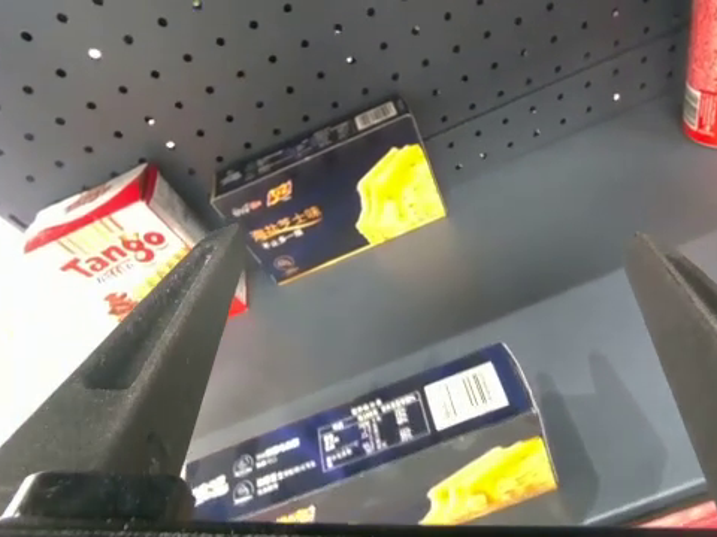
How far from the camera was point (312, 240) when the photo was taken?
416mm

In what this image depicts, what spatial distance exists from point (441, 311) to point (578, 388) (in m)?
0.112

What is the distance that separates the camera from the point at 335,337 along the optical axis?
1.261 ft

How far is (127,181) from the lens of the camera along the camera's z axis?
36.3 cm

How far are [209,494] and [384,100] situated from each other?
29.7cm

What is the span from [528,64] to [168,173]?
29.4 cm

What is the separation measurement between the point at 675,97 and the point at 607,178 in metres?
0.111

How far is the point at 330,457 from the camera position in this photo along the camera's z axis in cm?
20.2

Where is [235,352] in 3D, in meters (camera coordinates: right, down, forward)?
(-0.100, 0.070, 0.412)

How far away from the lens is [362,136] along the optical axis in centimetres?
35.9

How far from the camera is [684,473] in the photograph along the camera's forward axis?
24.2 cm

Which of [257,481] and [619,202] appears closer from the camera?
[257,481]

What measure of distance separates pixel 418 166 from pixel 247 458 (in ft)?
0.828

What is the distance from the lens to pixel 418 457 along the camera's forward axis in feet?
0.633

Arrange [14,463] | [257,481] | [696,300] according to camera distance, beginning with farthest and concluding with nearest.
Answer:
1. [257,481]
2. [696,300]
3. [14,463]

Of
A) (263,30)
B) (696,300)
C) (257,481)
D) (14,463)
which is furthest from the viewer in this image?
(263,30)

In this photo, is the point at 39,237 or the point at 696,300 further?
the point at 39,237

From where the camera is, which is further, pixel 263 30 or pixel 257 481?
pixel 263 30

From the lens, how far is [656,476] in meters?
0.247

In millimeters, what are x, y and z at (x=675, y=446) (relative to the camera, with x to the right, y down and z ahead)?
(173, 97, 251)

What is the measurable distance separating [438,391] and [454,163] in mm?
276

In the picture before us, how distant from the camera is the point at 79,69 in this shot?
328 mm

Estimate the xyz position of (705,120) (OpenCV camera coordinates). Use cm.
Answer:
(26.2, -11.2, 34.9)
